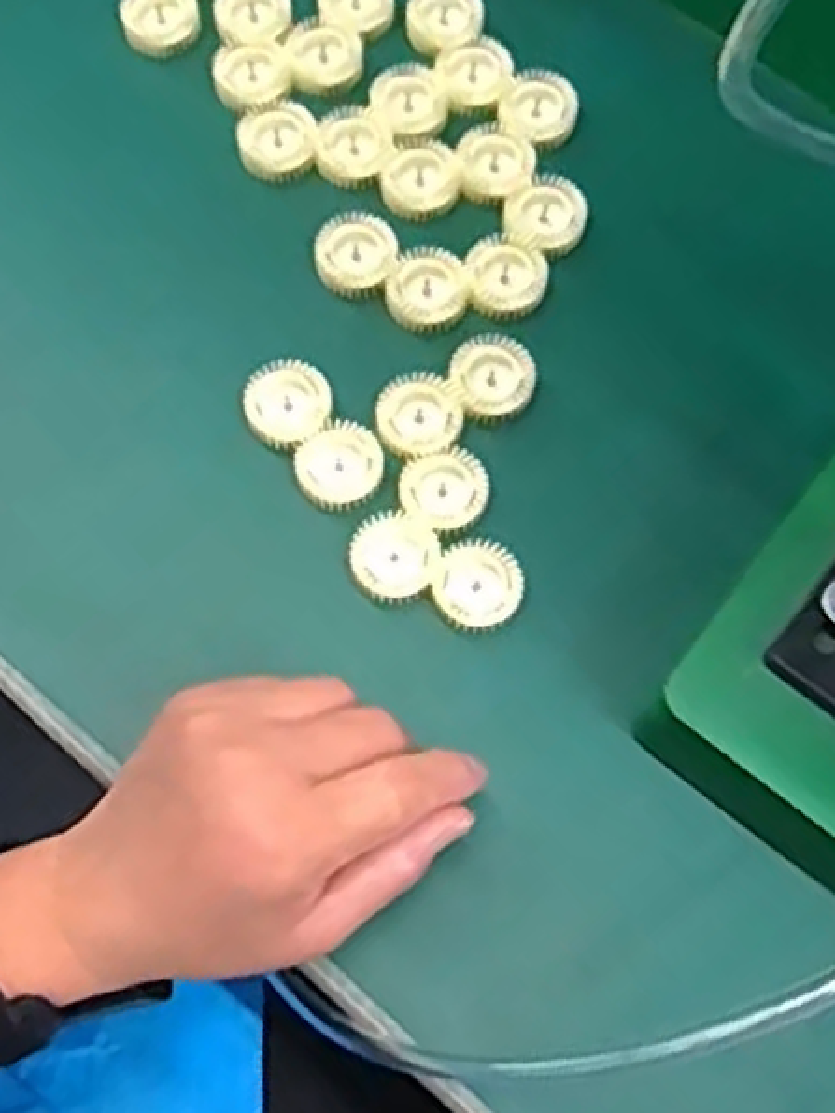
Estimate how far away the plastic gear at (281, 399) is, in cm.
45.8
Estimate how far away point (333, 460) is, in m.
0.45
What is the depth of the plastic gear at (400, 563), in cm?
43.7
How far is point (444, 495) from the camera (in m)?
0.44
